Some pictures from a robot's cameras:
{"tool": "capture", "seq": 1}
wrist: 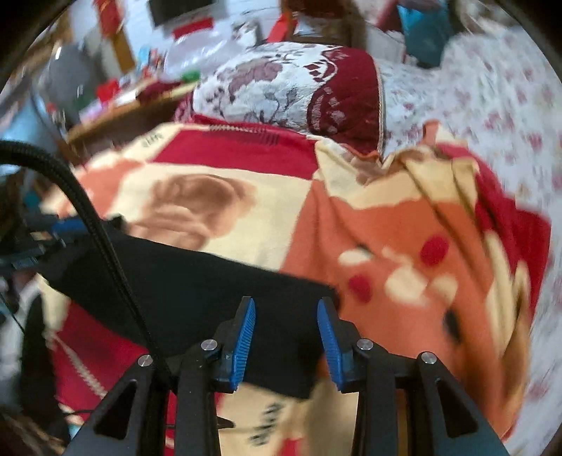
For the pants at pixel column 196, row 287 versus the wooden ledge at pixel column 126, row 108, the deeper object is the wooden ledge.
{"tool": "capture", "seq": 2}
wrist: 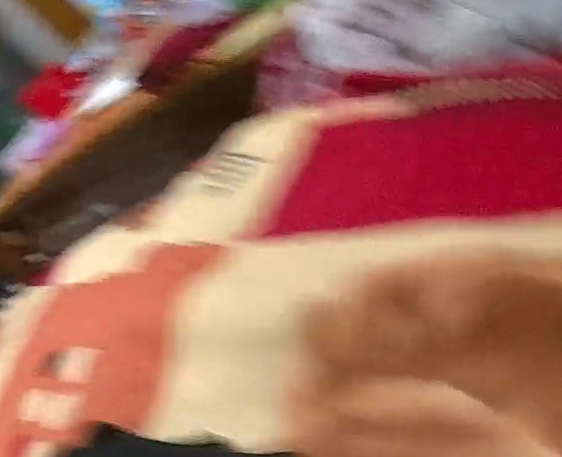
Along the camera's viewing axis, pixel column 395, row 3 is thirty-eight centimetres out.
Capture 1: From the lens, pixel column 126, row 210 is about twenty-eight centimetres away.
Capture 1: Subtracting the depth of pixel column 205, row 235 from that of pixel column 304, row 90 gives nine centimetres.
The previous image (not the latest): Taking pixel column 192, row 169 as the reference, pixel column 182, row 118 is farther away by twelve centimetres.
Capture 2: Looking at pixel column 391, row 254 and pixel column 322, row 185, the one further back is pixel column 322, row 185.
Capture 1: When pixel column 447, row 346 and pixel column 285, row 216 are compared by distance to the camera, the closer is pixel column 447, row 346.
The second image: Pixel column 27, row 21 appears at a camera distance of two hundred sixty-one centimetres.
